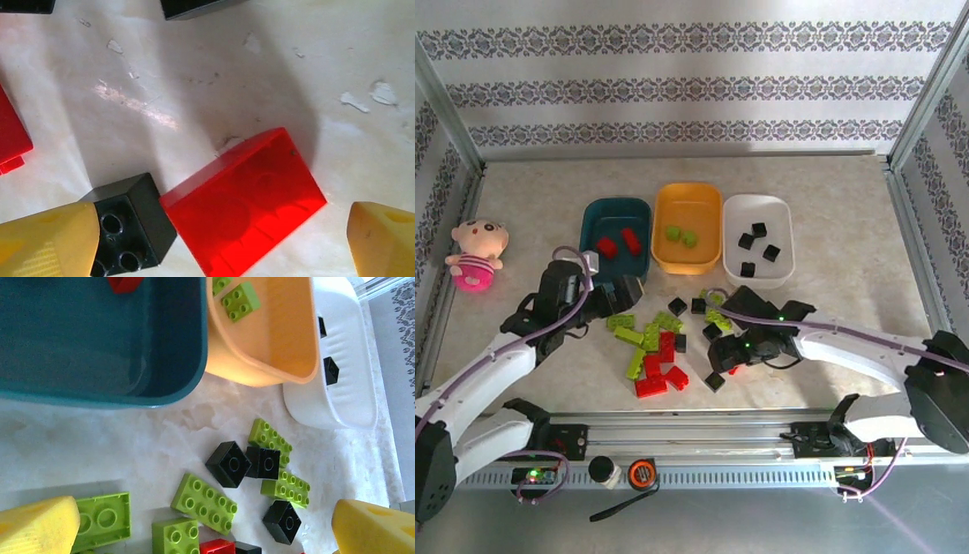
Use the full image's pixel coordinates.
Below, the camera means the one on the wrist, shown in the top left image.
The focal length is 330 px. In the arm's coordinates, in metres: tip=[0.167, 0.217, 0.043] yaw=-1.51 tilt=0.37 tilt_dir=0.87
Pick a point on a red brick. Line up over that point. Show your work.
Red brick: pixel (246, 204)
Going straight down, the gripper lands at: (234, 196)
Gap right in the image ≈ 0.004 m
Gap up in the image ≈ -0.003 m
Image right, in the arm's axes = (cos(yaw), sin(yaw)) = (cos(-1.51), sin(-1.51)) = (0.061, -0.998)
Image up, in the arm's axes = (-sin(yaw), cos(yaw)) = (0.998, 0.061)
Move = gap right × image right + gap up × image up = 0.004 × (0.061, -0.998) + (-0.003) × (0.998, 0.061) = (-0.003, -0.004) m
New position = tip + move = (0.167, 0.217) + (-0.003, -0.004) = (0.164, 0.213) m
Distance to move = √((-0.003)² + (-0.004)²) = 0.005 m
Lined up before moving (within 0.02 m)? 0.005 < 0.02, so yes
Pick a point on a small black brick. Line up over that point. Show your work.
Small black brick: pixel (131, 225)
Going straight down, the gripper lands at: (234, 196)
Gap right in the image ≈ -0.039 m
Gap up in the image ≈ -0.018 m
Image right, in the arm's axes = (cos(yaw), sin(yaw)) = (cos(-1.51), sin(-1.51)) = (0.061, -0.998)
Image up, in the arm's axes = (-sin(yaw), cos(yaw)) = (0.998, 0.061)
Move = gap right × image right + gap up × image up = -0.039 × (0.061, -0.998) + (-0.018) × (0.998, 0.061) = (-0.020, 0.038) m
New position = tip + move = (0.167, 0.217) + (-0.020, 0.038) = (0.147, 0.255) m
Distance to move = √((-0.020)² + 0.038²) = 0.043 m
Lined up before moving (within 0.02 m)? 0.043 ≥ 0.02, so no
